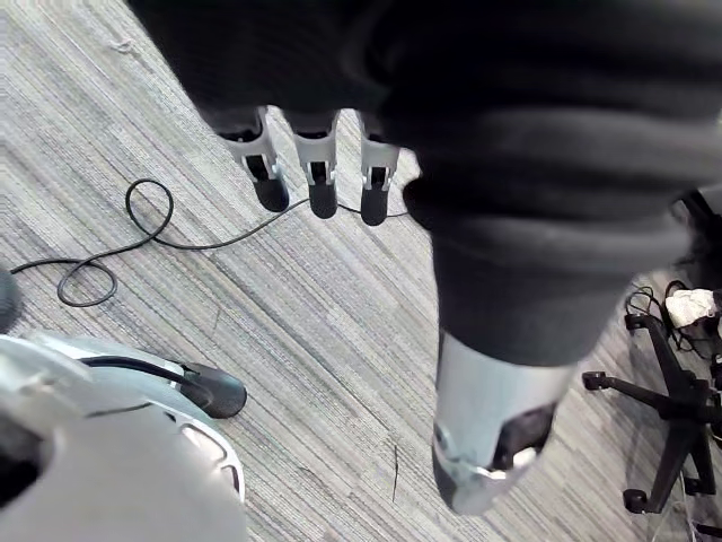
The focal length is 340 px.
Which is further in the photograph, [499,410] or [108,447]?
[108,447]

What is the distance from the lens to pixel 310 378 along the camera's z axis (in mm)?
613

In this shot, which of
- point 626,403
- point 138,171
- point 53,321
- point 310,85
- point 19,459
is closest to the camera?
point 310,85

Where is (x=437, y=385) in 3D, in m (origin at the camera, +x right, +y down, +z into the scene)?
(0.018, 0.026, 0.088)

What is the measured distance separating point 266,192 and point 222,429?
49.7 centimetres

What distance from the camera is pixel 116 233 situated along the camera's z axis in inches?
21.33

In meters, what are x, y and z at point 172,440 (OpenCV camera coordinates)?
(-0.106, 0.086, 0.187)

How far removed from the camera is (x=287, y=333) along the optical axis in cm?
61.5

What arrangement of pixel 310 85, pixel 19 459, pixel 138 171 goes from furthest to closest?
1. pixel 138 171
2. pixel 19 459
3. pixel 310 85

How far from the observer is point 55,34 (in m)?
0.57

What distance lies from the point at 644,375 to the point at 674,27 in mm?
1379

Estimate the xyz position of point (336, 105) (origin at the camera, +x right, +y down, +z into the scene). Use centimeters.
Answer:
(-0.7, -3.8, 7.2)

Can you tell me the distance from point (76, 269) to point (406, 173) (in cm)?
67.9

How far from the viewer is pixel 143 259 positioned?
0.55 m

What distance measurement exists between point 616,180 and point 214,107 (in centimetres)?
8.3

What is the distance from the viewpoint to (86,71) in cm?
58.0

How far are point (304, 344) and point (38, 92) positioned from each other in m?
0.59

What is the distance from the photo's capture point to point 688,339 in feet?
4.12

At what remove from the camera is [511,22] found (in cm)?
4.7

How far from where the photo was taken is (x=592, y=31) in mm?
43

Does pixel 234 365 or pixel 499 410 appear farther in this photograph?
pixel 234 365

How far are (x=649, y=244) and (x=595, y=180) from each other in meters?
0.02

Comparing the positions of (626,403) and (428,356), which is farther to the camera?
(626,403)
